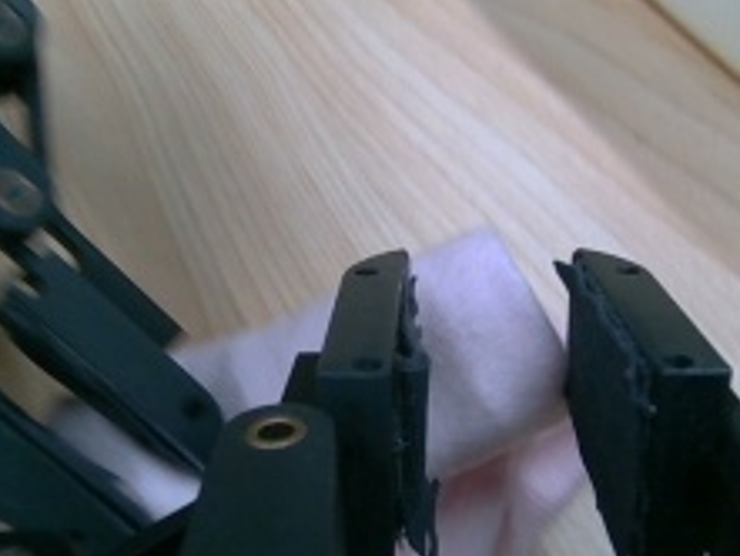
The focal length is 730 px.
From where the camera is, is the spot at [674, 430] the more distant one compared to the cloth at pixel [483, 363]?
No.
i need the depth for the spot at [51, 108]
About 0.182 metres.
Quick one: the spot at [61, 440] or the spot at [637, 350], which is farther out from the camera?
The spot at [61, 440].
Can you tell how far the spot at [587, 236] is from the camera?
About 0.156 metres.
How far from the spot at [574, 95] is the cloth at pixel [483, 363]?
About 0.103 metres.
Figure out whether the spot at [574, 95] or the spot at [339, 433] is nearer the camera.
The spot at [339, 433].
